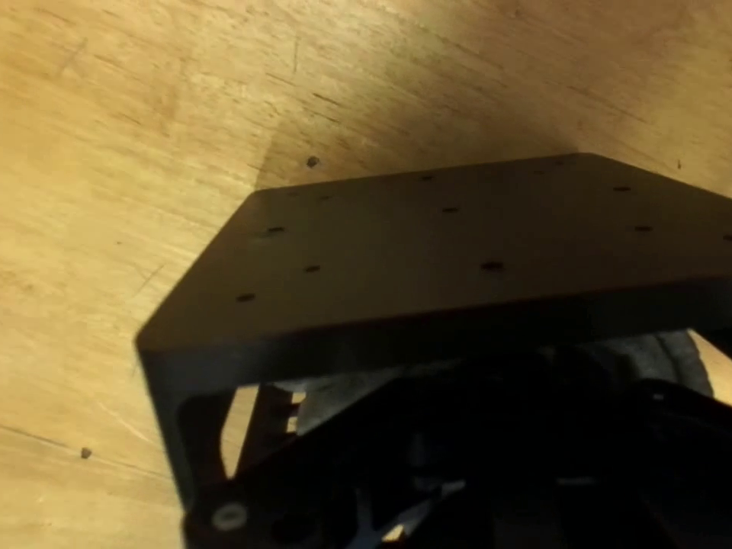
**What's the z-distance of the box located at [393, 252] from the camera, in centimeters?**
13.2 cm.

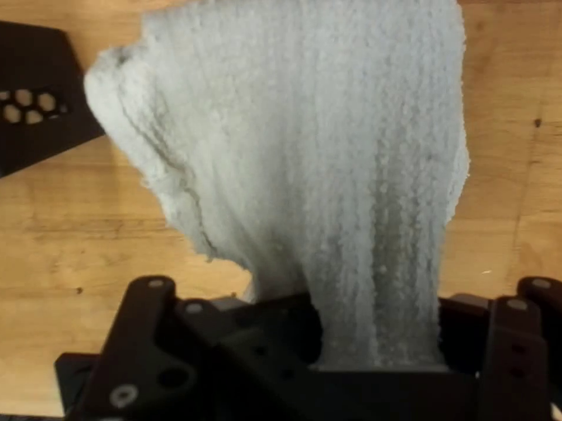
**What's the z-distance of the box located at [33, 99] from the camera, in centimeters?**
25.4 cm.

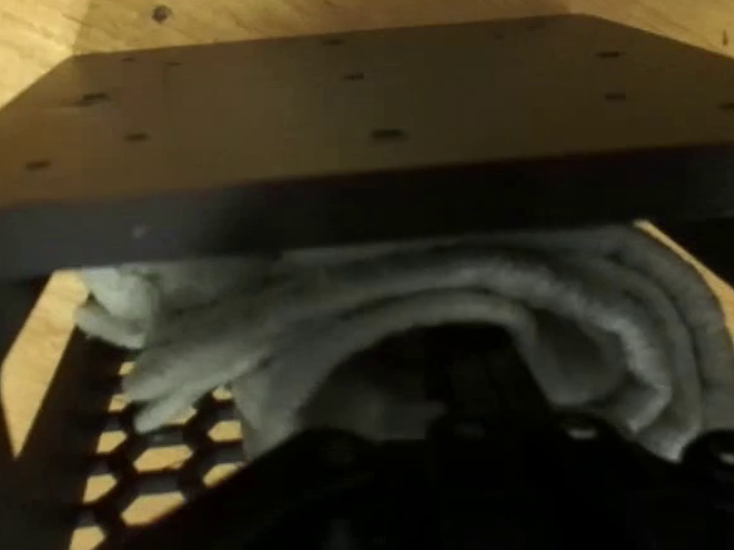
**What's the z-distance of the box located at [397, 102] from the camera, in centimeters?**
15.5 cm.

